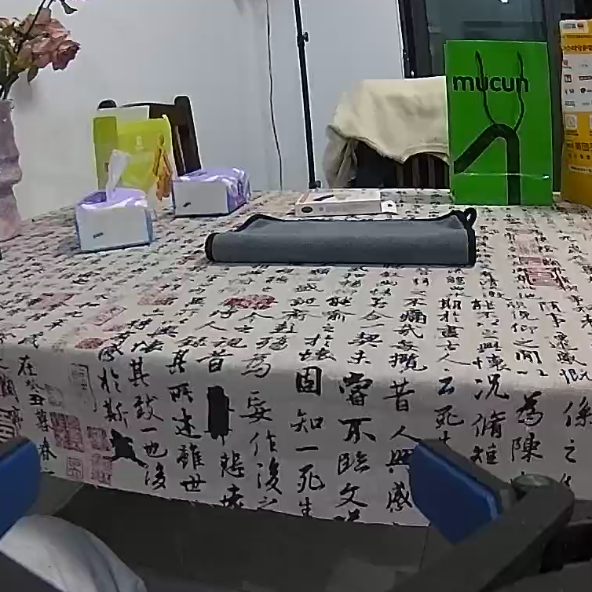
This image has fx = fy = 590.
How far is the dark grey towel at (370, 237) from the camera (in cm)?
63.9
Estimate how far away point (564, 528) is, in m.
0.074
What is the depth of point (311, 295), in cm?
51.4
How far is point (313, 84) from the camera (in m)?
2.116
